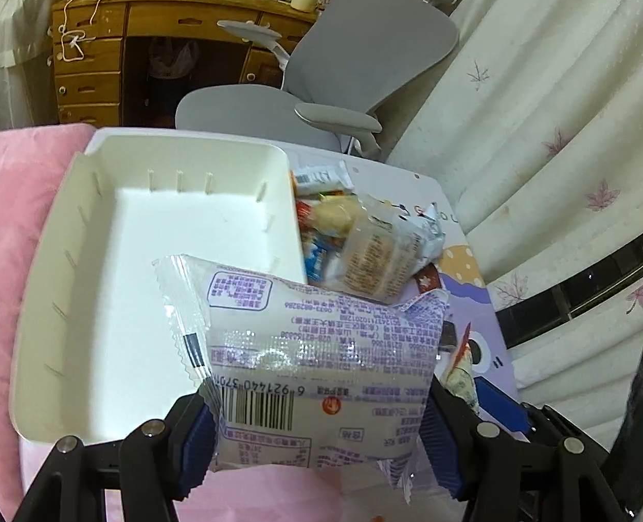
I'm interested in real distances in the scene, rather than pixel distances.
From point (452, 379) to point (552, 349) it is 13.0 inches.
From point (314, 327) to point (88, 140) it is 29.0 inches.
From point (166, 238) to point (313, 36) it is 34.3 inches.
